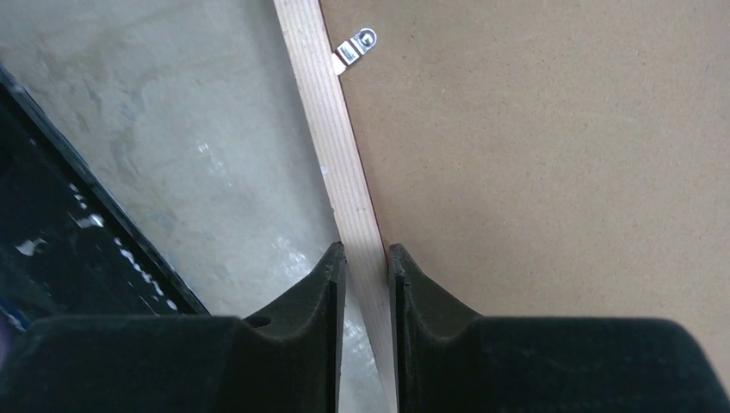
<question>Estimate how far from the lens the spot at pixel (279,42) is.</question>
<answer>Approx. 161mm</answer>
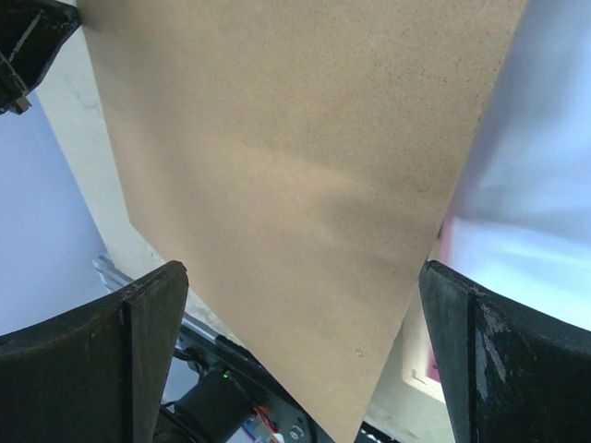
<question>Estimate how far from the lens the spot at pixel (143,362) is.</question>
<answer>Approx. 111mm</answer>
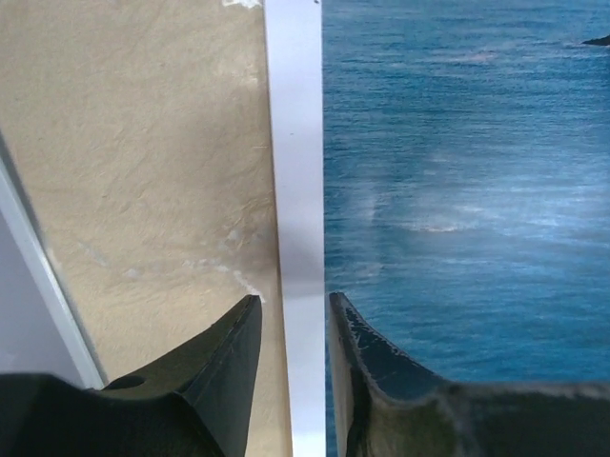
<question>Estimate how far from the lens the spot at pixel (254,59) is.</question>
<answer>Approx. 130mm</answer>
